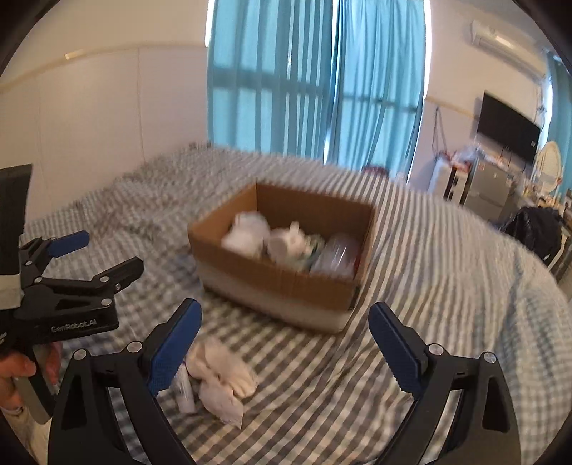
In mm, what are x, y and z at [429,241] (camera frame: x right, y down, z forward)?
(295, 2, 385)

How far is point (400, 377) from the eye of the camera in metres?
0.069

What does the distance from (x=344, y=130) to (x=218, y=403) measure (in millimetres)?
2442

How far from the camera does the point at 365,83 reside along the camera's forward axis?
5.632 ft

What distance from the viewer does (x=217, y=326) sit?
0.854 feet

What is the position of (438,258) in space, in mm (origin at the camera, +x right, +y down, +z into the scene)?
(284, 34, 339)

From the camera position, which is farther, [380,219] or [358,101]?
[358,101]

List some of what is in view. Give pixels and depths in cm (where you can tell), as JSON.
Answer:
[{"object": "cardboard box", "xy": [272, 277], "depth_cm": 23.0}, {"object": "dark chair", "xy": [536, 229]}, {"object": "white figurine", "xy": [286, 243], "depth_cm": 31.2}, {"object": "TV", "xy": [508, 125]}, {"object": "clear plastic container", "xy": [336, 256]}, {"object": "small white tube", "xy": [186, 392], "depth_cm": 17.3}]

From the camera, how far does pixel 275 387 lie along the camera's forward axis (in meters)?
0.208

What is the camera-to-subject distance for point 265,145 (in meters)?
1.345

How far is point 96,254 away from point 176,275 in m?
0.168

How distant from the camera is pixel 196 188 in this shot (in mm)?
559

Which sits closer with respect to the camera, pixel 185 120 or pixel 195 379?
pixel 195 379

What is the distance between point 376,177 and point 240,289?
1.746ft

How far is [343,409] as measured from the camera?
17.8 centimetres

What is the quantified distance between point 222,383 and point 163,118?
0.866 m

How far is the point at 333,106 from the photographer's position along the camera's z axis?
1958mm

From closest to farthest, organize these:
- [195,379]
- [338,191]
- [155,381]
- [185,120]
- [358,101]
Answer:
1. [155,381]
2. [195,379]
3. [338,191]
4. [185,120]
5. [358,101]
